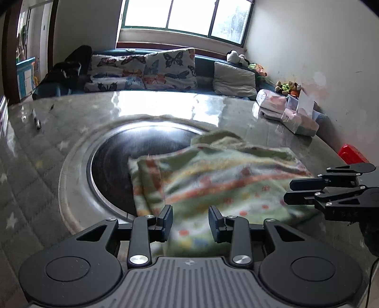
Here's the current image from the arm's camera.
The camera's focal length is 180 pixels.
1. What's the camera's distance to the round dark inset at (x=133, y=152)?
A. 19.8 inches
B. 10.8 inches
B
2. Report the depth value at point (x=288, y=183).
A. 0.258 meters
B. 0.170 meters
A
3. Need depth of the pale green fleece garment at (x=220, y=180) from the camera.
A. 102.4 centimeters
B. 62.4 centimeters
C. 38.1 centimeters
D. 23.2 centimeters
D
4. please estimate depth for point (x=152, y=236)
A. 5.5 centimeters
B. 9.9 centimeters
B
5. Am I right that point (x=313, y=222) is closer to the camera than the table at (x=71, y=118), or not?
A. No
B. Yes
B
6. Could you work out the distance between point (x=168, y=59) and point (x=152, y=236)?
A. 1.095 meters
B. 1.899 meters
B
